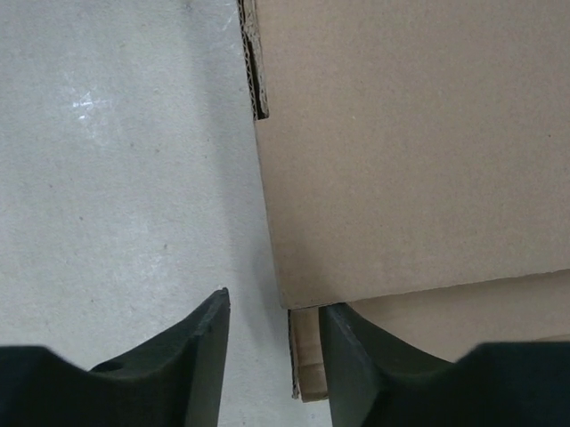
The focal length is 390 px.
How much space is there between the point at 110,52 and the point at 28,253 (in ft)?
0.330

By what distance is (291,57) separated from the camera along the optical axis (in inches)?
4.43

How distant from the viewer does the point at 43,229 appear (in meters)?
0.178

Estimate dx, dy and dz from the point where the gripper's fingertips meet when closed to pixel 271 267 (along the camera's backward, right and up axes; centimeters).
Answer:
(-3.7, -0.3, 0.2)

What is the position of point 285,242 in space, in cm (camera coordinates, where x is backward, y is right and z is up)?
(-12.0, 0.0, -0.9)

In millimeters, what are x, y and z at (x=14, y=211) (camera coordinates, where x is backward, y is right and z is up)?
(-176, -126, 1)

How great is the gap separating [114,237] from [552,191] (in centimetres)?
17.5

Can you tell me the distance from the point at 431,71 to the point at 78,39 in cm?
14.8

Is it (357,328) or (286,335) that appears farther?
(286,335)

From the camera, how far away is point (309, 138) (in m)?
0.116

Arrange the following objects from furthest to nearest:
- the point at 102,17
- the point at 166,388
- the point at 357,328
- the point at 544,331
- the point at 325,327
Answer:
the point at 544,331 → the point at 102,17 → the point at 325,327 → the point at 357,328 → the point at 166,388

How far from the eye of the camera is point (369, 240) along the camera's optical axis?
0.121 m

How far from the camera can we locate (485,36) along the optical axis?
0.371 ft

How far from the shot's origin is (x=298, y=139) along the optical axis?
115 mm

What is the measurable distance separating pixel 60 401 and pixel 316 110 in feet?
0.317

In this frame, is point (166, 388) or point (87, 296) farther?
point (87, 296)

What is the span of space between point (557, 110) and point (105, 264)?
18.8 cm

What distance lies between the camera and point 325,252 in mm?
121

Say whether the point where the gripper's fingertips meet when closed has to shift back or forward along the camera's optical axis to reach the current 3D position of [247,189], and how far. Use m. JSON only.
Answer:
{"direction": "forward", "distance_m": 0.032}

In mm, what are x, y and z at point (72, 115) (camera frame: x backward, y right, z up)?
(-172, -95, 44)

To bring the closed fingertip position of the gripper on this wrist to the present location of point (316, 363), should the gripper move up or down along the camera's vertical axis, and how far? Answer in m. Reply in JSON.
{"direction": "down", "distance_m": 0.040}

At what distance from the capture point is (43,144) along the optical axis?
0.173 m

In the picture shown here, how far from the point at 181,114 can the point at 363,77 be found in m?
0.092

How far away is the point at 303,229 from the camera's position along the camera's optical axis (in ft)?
0.392

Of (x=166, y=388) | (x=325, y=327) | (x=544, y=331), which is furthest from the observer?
(x=544, y=331)

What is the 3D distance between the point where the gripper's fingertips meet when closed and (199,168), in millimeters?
67

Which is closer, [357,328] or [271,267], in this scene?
[357,328]
